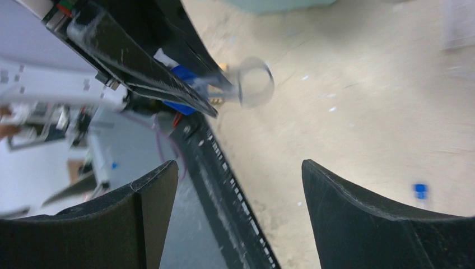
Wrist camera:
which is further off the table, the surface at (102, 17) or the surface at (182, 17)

The surface at (102, 17)

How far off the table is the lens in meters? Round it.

0.38 m

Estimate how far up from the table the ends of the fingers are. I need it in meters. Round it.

0.27 m

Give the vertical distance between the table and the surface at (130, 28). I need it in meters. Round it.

0.30 m

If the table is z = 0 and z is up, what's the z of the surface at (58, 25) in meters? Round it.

0.34 m

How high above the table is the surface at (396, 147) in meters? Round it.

0.00 m

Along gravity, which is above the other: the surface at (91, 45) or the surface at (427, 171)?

The surface at (91, 45)

